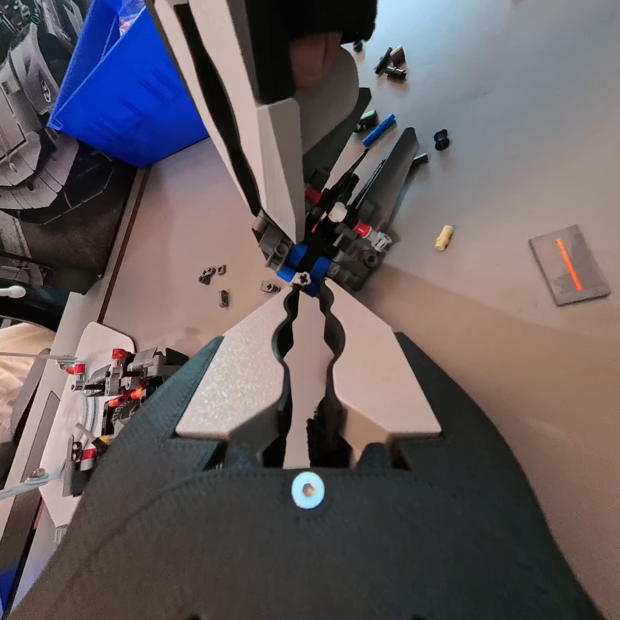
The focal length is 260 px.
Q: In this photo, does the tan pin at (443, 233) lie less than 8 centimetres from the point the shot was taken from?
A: nope
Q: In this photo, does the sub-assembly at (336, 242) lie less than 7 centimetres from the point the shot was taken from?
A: nope
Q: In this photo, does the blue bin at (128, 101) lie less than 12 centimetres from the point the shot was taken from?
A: nope
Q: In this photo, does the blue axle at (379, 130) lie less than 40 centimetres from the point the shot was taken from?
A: yep
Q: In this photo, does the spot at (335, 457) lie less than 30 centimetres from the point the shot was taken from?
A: yep
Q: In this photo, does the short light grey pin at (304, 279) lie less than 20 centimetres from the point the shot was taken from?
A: yep
